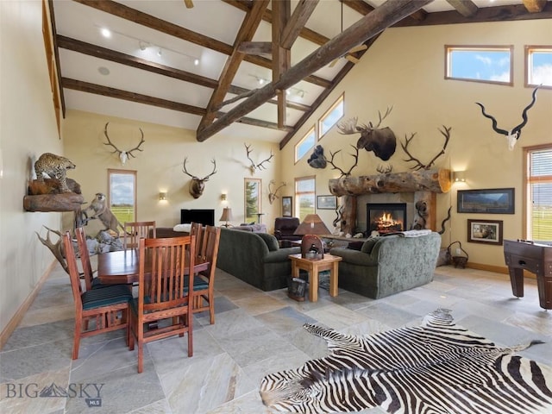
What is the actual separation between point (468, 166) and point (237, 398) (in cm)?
625

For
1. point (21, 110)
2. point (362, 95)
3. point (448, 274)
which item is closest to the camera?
point (21, 110)

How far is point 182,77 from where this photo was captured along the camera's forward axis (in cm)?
747

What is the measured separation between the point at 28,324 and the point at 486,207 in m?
7.65

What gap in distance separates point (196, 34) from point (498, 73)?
661 centimetres

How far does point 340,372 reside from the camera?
2211 mm

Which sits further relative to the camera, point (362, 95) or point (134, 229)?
point (362, 95)

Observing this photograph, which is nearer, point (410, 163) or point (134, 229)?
point (134, 229)

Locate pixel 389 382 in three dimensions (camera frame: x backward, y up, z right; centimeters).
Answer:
(-210, -137, 89)

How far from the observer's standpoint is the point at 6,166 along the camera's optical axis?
2.64 metres

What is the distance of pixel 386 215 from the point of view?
7273 mm

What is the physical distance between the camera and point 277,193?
11336 millimetres

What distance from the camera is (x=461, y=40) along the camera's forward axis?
585cm

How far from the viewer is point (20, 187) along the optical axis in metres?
3.14

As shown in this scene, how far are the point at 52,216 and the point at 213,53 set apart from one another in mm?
5419

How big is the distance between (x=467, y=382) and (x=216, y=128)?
26.0 ft

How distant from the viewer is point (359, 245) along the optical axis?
17.4 feet

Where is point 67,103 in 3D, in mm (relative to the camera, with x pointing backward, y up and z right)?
(-7422, 2846, -5751)

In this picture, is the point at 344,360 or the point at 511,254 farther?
the point at 511,254

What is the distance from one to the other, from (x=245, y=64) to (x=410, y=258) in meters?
6.64

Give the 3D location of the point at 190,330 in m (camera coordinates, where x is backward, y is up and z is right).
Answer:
(-2.43, -1.12, -0.78)

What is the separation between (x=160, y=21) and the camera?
19.6 feet

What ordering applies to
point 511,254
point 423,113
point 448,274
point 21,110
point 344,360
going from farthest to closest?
point 423,113 > point 448,274 > point 511,254 > point 21,110 > point 344,360
